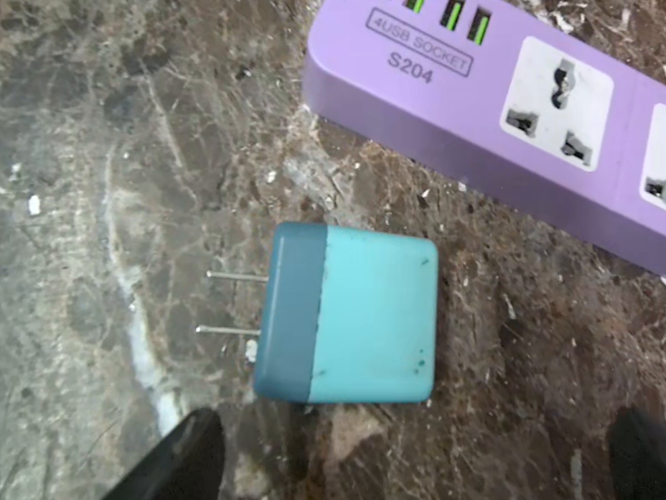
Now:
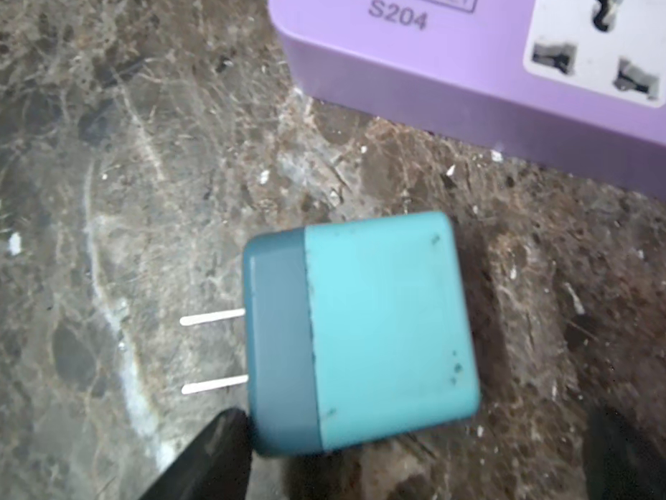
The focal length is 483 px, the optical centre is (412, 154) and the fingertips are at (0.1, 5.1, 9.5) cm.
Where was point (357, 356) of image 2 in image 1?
[349, 335]
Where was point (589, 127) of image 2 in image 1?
[541, 179]
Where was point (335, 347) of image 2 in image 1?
[334, 324]
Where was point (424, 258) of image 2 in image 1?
[414, 272]
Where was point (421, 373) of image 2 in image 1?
[394, 359]
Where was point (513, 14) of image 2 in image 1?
[496, 84]
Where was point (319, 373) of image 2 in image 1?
[318, 341]
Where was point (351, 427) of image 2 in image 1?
[333, 389]
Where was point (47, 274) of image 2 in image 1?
[64, 236]
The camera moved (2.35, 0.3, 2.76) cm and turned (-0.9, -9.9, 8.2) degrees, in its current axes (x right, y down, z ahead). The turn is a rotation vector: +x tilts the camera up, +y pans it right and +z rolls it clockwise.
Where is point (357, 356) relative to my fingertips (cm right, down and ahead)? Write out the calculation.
In image 1: (349, 335)
Lens distortion: small
Corrected for the turn = (349, 335) rotated by (0.9, 9.9, -8.2) degrees = (458, 327)
Disparity in x = 458 - 357 = 101 px
Pixels from centre = 458 - 412 = 46 px
Depth = (focal length * move right - pixels from centre * move ahead) / disparity = (483 * 2.35 - 46 * 2.76) / 101 = (1135.05 - 126.96) / 101 = 1008.09 / 101 = 10.0 cm
Right of the camera: about -1.1 cm
Down from the camera: about 3.9 cm
Offset = (right, down, depth) - fingertips = (-1.1, 3.9, 10.0) - (0.1, 5.1, 9.5) = (-1.2, -1.2, 0.5) cm
Between the fingers? maybe
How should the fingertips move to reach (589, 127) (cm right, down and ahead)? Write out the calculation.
In image 1: (541, 179)
Lens distortion: small
Corrected for the turn = (541, 179) rotated by (0.9, 9.9, -8.2) degrees = (637, 147)
Disparity in x = 637 - 589 = 48 px
Pixels from centre = 637 - 412 = 225 px
Depth = (focal length * move right - pixels from centre * move ahead) / disparity = (483 * 2.35 - 225 * 2.76) / 48 = (1135.05 - 621) / 48 = 514.05 / 48 = 10.7 cm
Right of the camera = (x - centre x) * depth / focal length = (589 - 412) * 10.7 / 483 = 3.9 cm
Down from the camera = (y - centre y) * depth / focal length = (127 - 154) * 10.7 / 483 = -0.6 cm
Offset = (right, down, depth) - fingertips = (3.9, -0.6, 10.7) - (0.1, 5.1, 9.5) = (3.8, -5.7, 1.2) cm
Between the fingers? no
